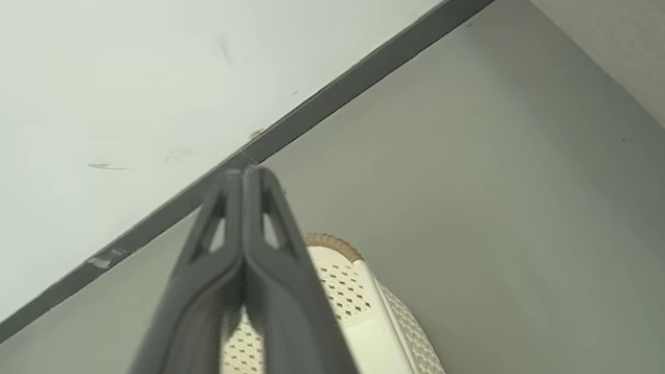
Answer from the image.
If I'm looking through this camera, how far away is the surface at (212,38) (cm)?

about 57.4 cm

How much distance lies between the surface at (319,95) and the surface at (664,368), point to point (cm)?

about 43.7 cm

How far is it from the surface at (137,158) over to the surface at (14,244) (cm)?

about 28.6 cm

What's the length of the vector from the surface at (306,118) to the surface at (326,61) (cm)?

about 9.2 cm

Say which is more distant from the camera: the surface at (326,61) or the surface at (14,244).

the surface at (14,244)

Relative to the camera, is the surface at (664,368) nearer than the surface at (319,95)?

yes

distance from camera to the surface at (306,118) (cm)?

about 71.0 cm

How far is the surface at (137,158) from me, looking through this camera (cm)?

about 68.8 cm

